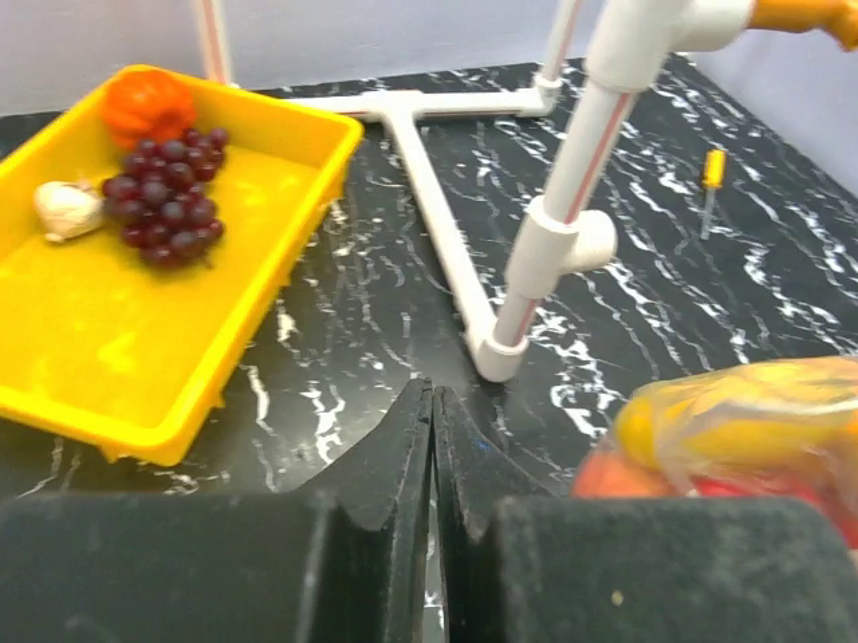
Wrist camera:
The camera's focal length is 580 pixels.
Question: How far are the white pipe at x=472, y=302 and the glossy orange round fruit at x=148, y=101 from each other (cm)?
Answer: It's about 35.4 cm.

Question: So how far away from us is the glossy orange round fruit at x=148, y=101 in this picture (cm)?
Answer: It's 53.0 cm away.

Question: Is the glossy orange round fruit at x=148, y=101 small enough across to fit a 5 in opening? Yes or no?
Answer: Yes.

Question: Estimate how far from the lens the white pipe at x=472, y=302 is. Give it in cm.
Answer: It's roughly 48.7 cm from the lens.

